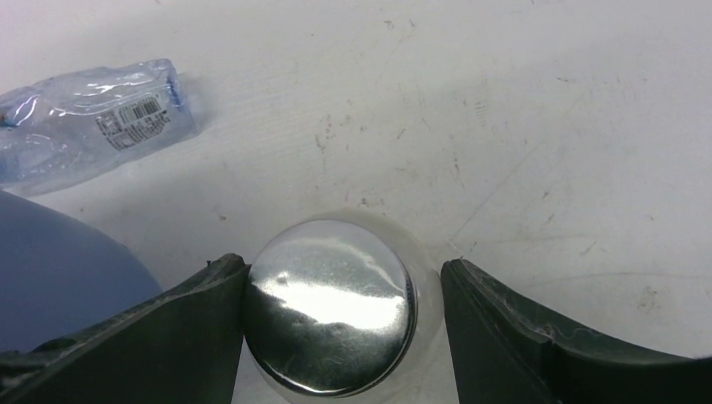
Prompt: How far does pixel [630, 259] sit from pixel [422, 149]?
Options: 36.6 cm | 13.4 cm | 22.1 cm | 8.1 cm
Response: 13.4 cm

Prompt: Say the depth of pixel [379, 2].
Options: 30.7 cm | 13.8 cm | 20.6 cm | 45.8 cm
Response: 30.7 cm

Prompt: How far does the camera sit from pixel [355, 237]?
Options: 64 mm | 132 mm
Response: 132 mm

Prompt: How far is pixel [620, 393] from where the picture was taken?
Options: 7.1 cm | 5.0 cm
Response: 5.0 cm

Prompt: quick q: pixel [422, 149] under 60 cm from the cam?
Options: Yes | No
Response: Yes

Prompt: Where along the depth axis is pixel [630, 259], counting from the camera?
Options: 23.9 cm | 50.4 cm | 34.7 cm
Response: 23.9 cm

